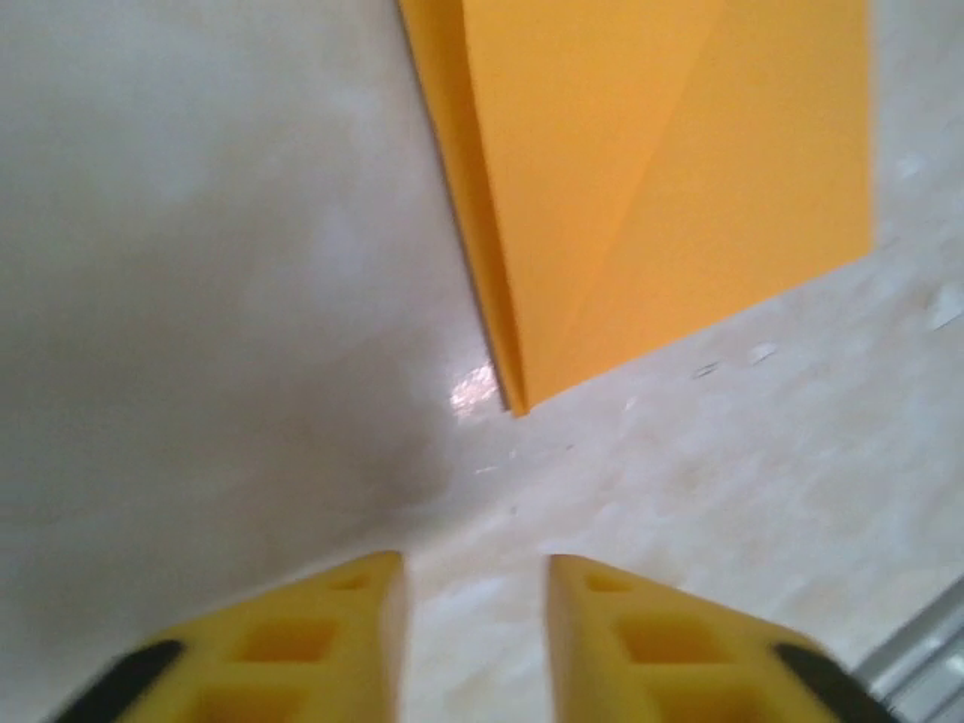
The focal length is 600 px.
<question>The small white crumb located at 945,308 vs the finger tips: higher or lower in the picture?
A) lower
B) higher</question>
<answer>B) higher</answer>
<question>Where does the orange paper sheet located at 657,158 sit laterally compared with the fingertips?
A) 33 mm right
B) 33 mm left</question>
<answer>A) 33 mm right</answer>
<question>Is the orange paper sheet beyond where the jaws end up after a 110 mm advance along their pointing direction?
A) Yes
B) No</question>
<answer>B) No</answer>
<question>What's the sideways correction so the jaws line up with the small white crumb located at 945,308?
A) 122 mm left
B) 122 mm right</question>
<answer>B) 122 mm right</answer>
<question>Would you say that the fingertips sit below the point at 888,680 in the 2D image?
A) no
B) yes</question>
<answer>A) no</answer>
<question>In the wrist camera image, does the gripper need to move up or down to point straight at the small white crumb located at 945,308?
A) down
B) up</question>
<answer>B) up</answer>
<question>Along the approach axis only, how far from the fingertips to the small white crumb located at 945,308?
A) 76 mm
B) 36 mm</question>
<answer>A) 76 mm</answer>
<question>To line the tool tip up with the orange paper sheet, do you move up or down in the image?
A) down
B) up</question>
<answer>B) up</answer>
